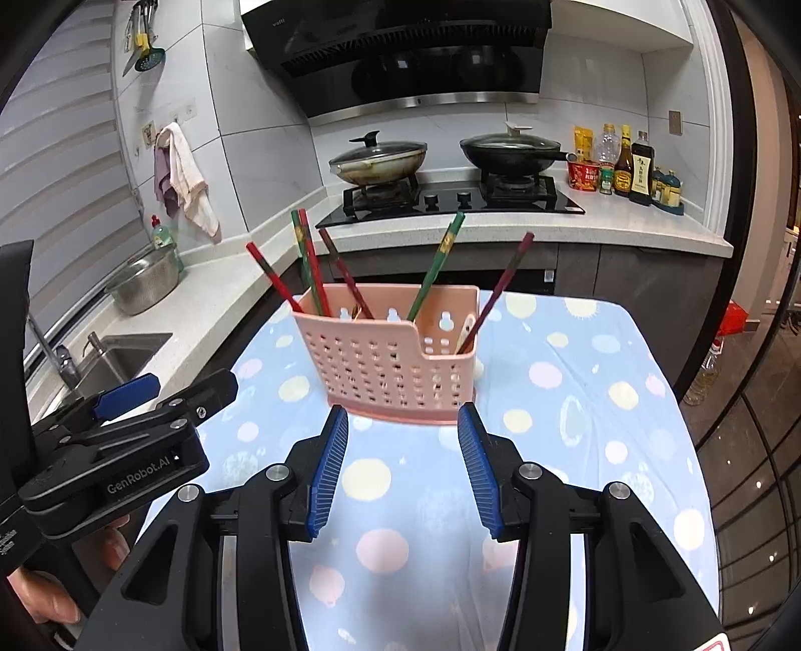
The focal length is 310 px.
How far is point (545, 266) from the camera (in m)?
0.707
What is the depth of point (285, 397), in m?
0.403
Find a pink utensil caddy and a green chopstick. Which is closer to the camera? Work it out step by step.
Pink utensil caddy: pixel (401, 371), depth ≈ 30.4 cm
Green chopstick: pixel (454, 227), depth ≈ 26.0 cm
Depths: 26.0 < 30.4
Closer: green chopstick
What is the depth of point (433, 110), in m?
0.955
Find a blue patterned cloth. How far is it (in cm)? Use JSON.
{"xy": [404, 568], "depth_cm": 22.0}
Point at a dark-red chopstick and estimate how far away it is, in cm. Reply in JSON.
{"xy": [251, 247], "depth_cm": 27.0}
